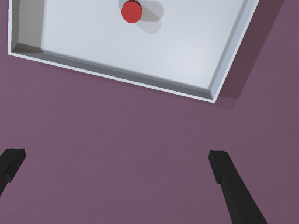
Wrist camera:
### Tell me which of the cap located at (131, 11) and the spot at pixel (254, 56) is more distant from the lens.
the spot at pixel (254, 56)

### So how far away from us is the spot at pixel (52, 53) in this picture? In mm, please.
404 mm

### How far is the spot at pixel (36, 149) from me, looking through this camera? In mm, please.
491 mm

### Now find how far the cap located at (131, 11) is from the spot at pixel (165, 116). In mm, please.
183 mm

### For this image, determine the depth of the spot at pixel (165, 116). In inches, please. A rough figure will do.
18 in

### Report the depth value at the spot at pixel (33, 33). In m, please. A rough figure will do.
0.39 m

